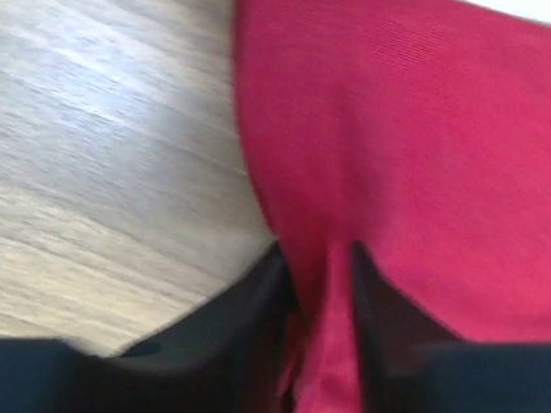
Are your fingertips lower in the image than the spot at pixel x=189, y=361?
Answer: no
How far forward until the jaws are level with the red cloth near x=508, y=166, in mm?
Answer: 25
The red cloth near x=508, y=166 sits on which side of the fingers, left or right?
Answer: right
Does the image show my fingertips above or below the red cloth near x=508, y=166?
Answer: below
